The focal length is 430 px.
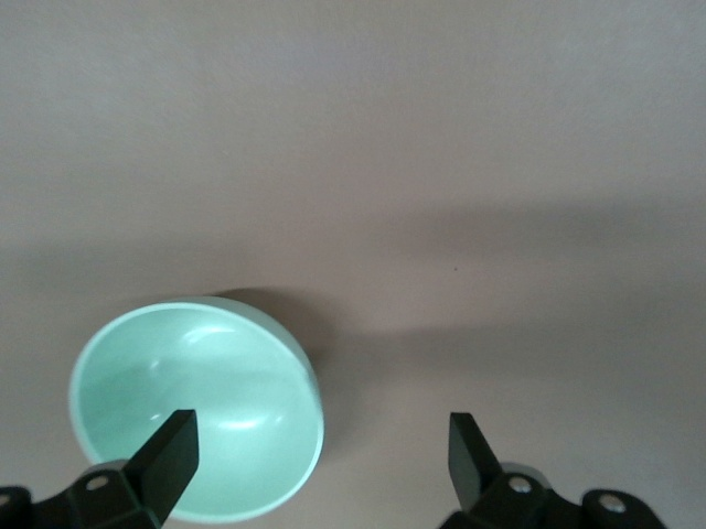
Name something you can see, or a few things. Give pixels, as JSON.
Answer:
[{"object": "green bowl", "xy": [199, 409]}]

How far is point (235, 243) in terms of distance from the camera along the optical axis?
0.840 ft

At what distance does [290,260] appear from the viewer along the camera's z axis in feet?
0.846

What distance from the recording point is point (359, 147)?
0.239 metres

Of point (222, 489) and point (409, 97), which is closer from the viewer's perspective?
point (409, 97)

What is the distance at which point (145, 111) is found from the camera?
237 mm

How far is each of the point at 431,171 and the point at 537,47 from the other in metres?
0.083

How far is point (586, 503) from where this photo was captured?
97 millimetres

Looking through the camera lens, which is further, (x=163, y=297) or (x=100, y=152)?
(x=163, y=297)

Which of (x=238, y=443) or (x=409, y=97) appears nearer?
(x=409, y=97)

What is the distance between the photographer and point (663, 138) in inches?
9.15

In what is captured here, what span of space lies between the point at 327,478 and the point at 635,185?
0.274 meters

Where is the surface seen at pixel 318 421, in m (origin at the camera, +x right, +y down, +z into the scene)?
(-0.019, 0.080, 0.220)

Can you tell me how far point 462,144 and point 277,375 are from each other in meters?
0.179

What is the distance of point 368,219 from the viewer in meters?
0.250

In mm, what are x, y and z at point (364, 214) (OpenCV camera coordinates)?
(5, -30, 249)

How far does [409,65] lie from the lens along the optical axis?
0.227 metres

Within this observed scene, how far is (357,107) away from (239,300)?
135 mm
